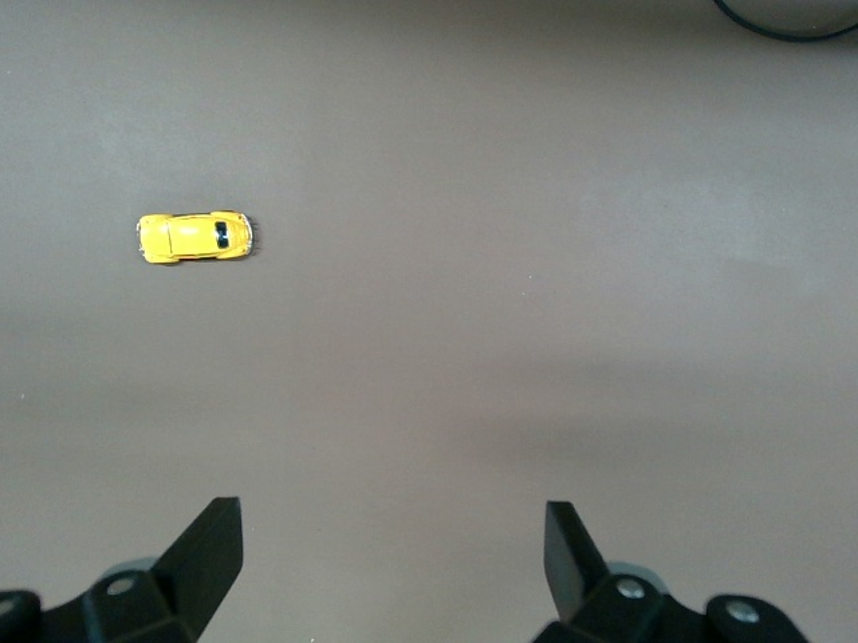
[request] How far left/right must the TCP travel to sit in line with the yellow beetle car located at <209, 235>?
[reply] 199 millimeters left
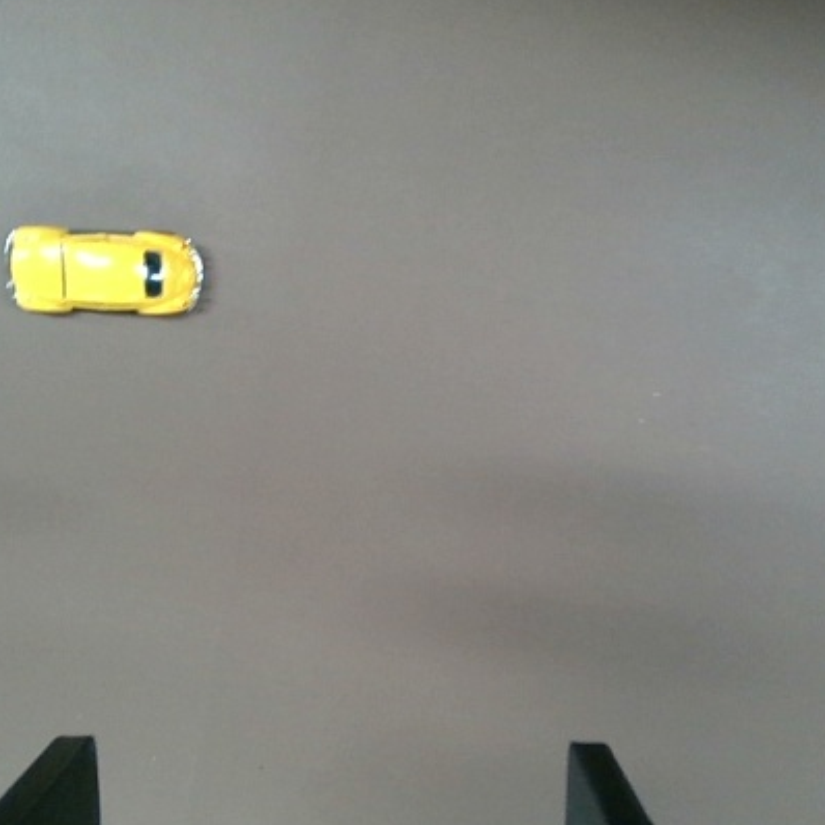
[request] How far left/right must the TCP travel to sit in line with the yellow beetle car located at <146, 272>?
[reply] 124 millimeters left
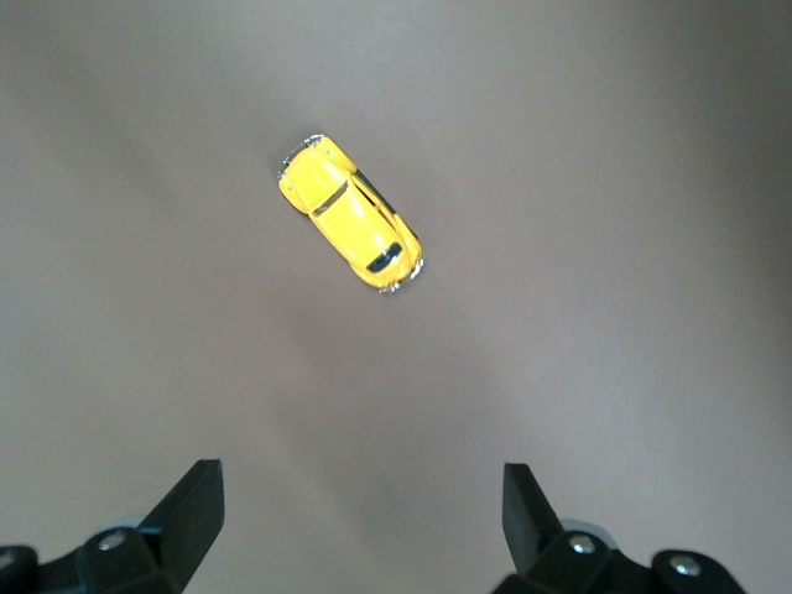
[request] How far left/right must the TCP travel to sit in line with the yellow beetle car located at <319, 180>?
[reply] 36 millimeters left
